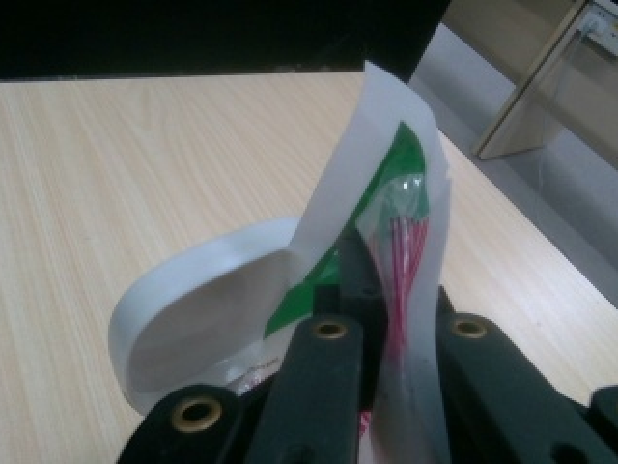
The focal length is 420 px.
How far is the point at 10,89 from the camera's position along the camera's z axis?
39.8cm

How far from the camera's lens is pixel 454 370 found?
62mm

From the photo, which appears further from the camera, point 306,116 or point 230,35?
point 230,35

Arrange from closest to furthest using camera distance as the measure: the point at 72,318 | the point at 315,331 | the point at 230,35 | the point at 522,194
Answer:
the point at 315,331 → the point at 72,318 → the point at 230,35 → the point at 522,194

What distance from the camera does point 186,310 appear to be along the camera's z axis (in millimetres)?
113

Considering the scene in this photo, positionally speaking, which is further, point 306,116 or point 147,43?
point 147,43

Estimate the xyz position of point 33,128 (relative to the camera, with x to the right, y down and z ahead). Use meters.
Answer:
(-0.236, -0.089, 0.374)

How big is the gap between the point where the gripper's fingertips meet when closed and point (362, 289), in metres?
0.03

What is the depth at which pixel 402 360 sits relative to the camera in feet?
0.23

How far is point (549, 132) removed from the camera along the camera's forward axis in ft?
5.84

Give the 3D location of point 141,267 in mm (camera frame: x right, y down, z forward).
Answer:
(-121, 26, 313)

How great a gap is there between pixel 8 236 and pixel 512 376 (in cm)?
34.1

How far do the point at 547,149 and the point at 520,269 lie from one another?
1.86 m

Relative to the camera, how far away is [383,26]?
3.560ft

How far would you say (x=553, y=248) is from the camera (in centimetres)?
46.0

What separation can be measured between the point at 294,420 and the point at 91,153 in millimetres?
381

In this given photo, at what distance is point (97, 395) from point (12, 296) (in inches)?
3.48

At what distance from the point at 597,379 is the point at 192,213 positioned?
1.254 feet

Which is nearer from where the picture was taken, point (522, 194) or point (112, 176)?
point (112, 176)

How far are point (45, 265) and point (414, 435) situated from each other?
30.2 cm

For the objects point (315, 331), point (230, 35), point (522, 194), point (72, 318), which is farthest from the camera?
point (522, 194)

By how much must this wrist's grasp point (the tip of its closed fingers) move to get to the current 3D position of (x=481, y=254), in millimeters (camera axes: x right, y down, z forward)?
(163, 16, 311)

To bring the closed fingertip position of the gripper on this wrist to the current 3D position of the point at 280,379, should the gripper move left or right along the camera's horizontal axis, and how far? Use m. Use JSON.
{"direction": "left", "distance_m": 0.019}

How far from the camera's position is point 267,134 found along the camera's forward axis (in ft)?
1.49

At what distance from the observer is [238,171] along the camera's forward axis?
40.6 centimetres

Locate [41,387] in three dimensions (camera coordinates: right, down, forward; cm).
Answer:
(-15.2, 8.9, 24.7)

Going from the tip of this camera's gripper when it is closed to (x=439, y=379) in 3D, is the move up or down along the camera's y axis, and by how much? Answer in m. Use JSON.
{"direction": "down", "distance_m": 0.018}
